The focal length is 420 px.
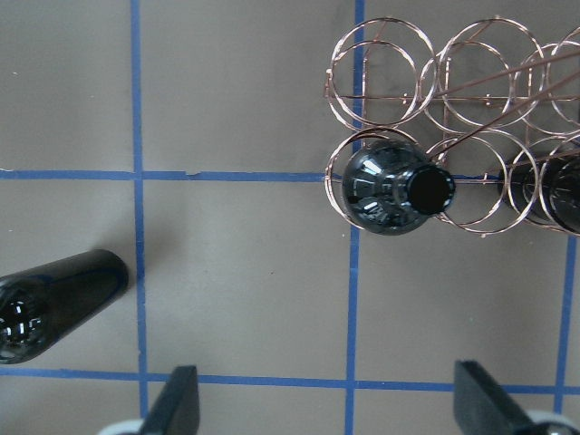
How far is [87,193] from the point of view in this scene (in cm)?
47.5

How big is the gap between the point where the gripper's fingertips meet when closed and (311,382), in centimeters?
35.5

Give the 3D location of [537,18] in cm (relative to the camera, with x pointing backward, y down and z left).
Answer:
(-43.7, -20.6, -25.4)

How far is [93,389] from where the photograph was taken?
500mm

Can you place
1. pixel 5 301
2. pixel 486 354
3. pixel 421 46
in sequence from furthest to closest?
pixel 486 354
pixel 421 46
pixel 5 301

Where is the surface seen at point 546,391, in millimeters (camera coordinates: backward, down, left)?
(-477, 202, -288)

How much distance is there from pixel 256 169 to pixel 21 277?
24.1 centimetres

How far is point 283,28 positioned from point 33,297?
34.9 cm

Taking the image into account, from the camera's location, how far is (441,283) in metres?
0.469

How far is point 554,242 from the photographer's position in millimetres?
459

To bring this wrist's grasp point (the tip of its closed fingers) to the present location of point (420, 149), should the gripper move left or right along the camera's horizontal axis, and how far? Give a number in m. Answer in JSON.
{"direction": "right", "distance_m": 0.080}

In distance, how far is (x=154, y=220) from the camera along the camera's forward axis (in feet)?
1.560

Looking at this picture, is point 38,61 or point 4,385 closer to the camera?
point 38,61

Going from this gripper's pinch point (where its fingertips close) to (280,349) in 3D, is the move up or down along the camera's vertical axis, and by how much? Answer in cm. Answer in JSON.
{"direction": "down", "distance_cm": 9.6}

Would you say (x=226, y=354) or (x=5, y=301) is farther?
(x=226, y=354)

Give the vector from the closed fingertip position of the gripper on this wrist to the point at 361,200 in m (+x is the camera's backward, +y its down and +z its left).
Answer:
(-0.138, -0.070, -0.036)

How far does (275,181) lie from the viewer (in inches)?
18.32

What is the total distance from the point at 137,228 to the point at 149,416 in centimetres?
39.4

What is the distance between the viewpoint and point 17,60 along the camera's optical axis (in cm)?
46.2

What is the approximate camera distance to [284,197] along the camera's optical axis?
0.467 meters

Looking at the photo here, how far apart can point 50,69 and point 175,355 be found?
353 mm

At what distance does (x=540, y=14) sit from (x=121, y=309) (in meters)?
0.563

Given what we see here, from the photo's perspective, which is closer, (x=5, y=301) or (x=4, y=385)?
(x=5, y=301)

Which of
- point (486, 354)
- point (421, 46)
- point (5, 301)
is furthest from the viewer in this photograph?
point (486, 354)

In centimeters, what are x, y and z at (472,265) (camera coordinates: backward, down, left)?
(-46.6, 5.6, -19.7)

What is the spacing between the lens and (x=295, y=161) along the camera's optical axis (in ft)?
1.516
